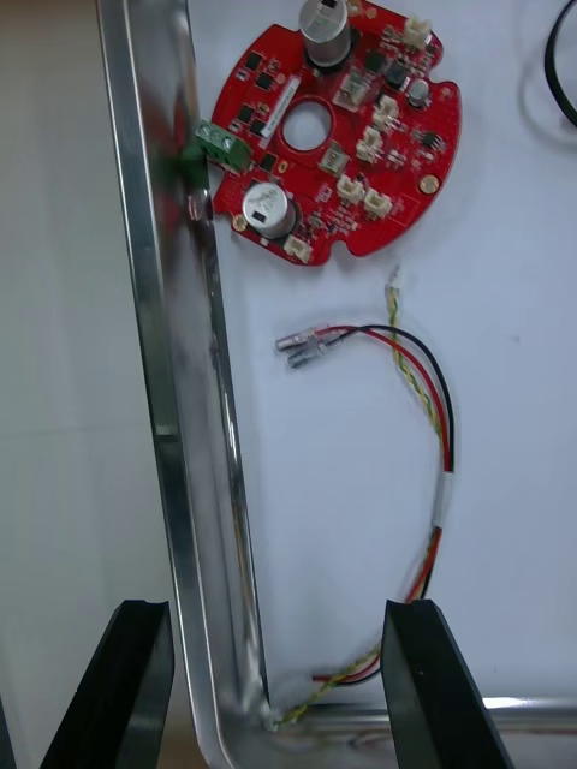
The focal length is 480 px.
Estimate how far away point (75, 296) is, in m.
0.199
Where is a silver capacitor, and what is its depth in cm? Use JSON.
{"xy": [325, 30], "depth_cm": 15.4}
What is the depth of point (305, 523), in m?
0.201
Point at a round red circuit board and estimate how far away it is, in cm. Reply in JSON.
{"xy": [415, 156], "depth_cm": 16.2}
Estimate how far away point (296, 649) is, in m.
0.211
